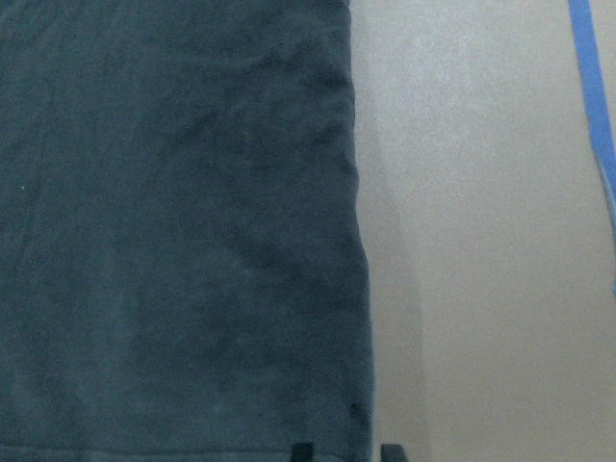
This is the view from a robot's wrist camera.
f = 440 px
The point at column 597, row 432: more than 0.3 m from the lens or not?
No
